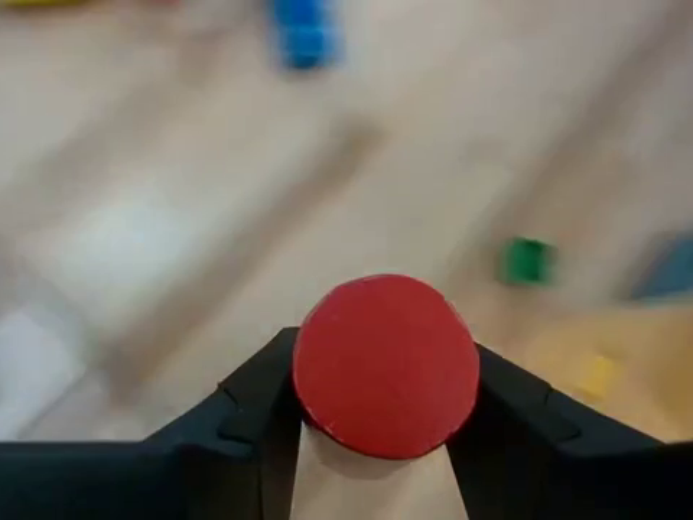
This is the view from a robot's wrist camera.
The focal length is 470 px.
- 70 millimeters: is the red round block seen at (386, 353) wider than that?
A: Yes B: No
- B
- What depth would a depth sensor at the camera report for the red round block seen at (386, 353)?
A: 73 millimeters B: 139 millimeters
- A
